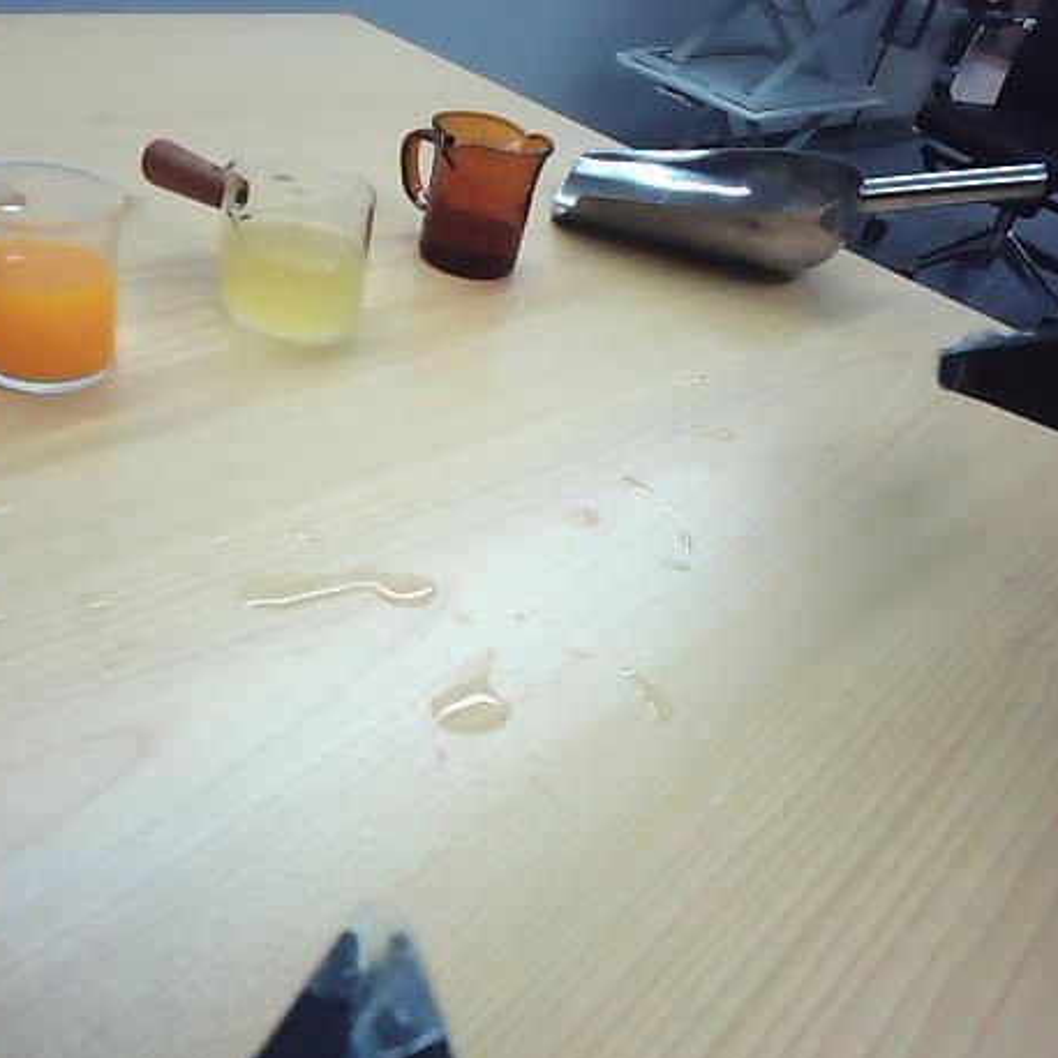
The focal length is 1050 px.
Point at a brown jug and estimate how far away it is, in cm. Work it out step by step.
Position in the image: (479, 192)
Endpoints: (437, 268), (488, 114)
Size in pixels = √((488 - 437)² + (268 - 114)²) = 162 px
Physical size ≈ 8.0 cm
Depth = focal length × physical size / size in pixels = 1050 × 8.0 / 162 = 51.9 cm
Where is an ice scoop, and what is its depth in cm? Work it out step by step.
Position in the image: (731, 202)
Endpoints: (794, 276), (801, 154)
Size in pixels = √((801 - 794)² + (276 - 154)²) = 122 px
Physical size ≈ 7.2 cm
Depth = focal length × physical size / size in pixels = 1050 × 7.2 / 122 = 62.0 cm
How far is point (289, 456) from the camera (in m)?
0.36
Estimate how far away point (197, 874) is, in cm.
23.1
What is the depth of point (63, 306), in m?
0.35
